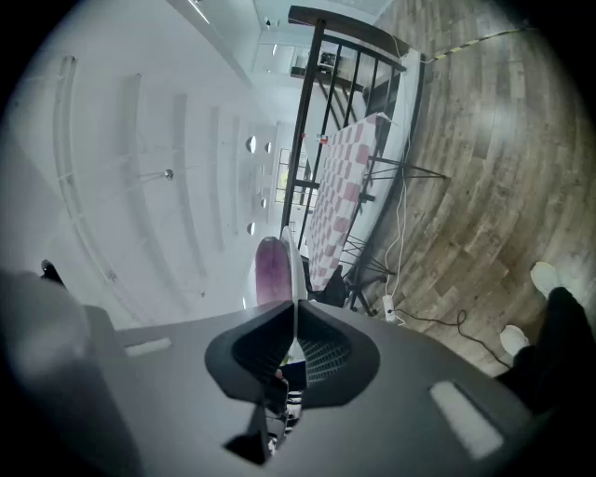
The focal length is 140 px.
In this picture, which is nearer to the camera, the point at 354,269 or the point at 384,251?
the point at 384,251

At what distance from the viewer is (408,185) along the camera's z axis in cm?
109.3

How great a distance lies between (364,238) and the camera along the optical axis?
1.64 metres

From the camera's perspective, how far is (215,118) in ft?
10.69

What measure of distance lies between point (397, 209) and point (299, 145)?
111.6 cm

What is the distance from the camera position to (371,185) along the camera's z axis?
4.831 ft

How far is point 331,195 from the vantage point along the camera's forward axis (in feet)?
2.92

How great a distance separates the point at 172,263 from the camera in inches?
117.83

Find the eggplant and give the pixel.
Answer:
[269, 269]

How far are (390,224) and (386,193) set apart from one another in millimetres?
332

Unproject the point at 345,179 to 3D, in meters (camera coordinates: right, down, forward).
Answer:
(0.242, -0.300, 0.695)

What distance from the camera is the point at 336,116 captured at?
2052 mm

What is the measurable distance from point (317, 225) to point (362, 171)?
643mm

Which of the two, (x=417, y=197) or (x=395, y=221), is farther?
(x=395, y=221)

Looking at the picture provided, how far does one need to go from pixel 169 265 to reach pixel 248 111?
5.10 metres

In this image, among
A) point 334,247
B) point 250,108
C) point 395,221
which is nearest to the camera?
point 334,247

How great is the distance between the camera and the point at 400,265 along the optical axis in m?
1.12

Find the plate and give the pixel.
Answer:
(295, 264)

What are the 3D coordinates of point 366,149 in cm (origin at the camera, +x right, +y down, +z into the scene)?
(30.6, -39.4, 54.7)
